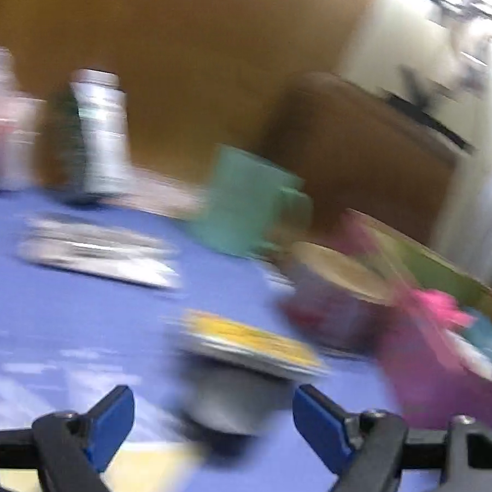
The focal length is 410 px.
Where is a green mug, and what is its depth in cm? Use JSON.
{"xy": [253, 195], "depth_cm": 37.2}
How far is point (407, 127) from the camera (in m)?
0.47
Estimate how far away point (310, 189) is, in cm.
47.4
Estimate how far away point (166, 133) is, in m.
0.42
